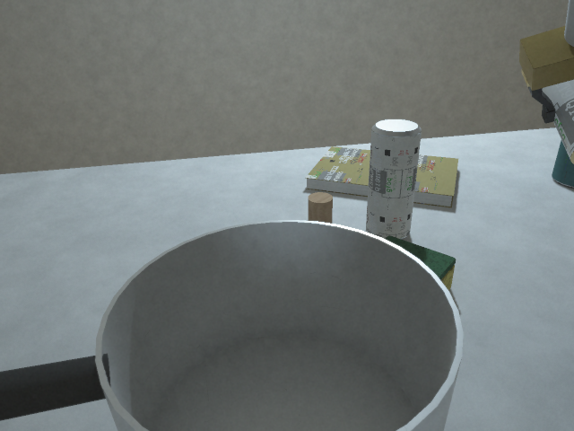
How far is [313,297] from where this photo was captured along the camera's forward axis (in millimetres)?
372

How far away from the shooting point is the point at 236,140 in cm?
288.3

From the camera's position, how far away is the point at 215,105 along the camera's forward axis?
2.755m

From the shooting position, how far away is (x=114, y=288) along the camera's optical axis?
467mm

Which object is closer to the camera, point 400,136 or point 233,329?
point 233,329

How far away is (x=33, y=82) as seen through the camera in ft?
8.191

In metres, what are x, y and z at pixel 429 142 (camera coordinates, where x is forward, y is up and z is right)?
(0.832, 0.135, 0.263)

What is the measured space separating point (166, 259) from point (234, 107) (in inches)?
101.62

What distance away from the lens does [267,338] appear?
15.38 inches

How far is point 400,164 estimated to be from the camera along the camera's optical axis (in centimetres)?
48.1

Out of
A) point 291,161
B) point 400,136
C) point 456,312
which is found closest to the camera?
point 456,312

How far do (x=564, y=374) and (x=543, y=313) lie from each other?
0.073 meters

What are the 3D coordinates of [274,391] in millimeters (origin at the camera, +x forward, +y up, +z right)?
(340, -133, -9)

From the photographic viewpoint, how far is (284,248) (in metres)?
0.354

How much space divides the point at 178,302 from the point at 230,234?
0.062m

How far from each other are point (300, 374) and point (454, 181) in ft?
1.300

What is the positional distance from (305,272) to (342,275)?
0.030 metres

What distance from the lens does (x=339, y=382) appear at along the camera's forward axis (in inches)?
13.60

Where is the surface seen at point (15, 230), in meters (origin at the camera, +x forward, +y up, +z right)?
(0.584, -0.019, -0.353)

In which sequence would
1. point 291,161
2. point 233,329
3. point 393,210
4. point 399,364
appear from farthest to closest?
1. point 291,161
2. point 393,210
3. point 233,329
4. point 399,364

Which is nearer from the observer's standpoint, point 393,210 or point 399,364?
point 399,364

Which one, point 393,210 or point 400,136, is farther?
point 393,210

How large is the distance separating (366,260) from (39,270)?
1.231ft
